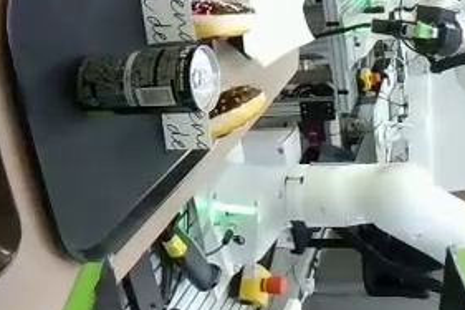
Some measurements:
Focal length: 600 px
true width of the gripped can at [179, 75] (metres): 0.05
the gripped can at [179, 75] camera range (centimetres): 44
